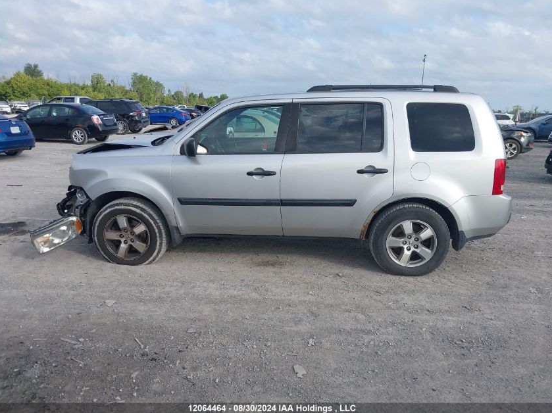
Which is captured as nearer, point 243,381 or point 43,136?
point 243,381

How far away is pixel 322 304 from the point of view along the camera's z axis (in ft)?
13.6

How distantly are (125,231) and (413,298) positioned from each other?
305 cm

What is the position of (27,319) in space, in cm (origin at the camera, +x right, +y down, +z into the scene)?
(-208, 95, 383)

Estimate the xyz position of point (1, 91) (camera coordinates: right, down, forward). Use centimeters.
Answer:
(-3604, -1517, 6025)

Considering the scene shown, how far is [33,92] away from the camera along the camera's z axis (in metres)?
59.4

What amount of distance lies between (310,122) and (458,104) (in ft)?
4.86

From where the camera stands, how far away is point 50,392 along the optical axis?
9.51 ft

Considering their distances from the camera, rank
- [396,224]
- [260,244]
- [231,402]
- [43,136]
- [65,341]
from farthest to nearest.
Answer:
1. [43,136]
2. [260,244]
3. [396,224]
4. [65,341]
5. [231,402]

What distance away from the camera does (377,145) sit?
4603 mm

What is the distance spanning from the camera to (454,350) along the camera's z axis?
134 inches

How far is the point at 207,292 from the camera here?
4383mm

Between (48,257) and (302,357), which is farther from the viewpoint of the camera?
(48,257)

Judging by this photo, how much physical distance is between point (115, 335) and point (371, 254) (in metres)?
2.95

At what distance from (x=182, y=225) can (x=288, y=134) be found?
59.0 inches

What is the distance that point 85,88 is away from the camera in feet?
192

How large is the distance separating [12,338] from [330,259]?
126 inches

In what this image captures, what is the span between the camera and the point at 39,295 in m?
4.31

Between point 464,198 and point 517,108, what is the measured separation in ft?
124

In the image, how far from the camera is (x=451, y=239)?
4851 mm

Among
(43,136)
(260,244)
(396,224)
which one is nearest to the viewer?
(396,224)

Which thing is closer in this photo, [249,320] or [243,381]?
[243,381]

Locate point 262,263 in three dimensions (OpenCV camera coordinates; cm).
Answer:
(-15, 64, 514)
